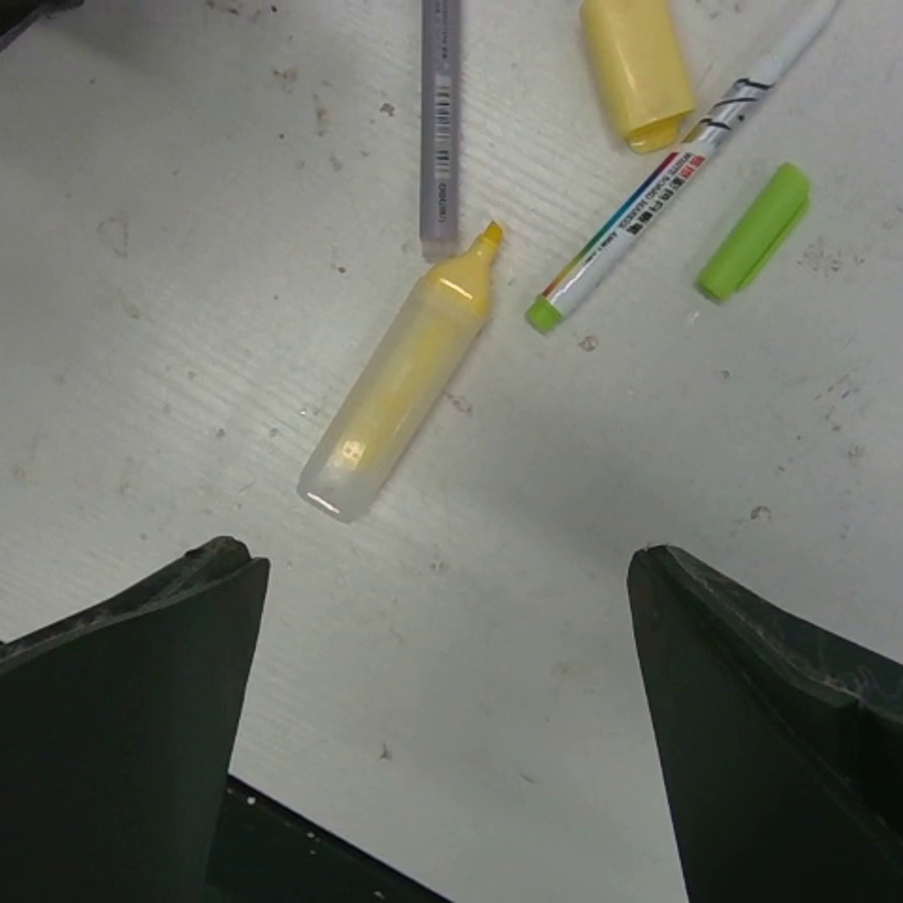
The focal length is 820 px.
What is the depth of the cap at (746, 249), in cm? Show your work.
Real span: about 4.2 cm
Opposite edges: (712, 296), (802, 176)
Span in pixels = sqrt((802 - 712)^2 + (296 - 176)^2) = 150 px
Distance = focal length * real span / span in pixels = 820 * 4.2 / 150 = 23.0 cm
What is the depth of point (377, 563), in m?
0.274
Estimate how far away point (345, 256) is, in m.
0.257
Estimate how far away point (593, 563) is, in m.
0.269
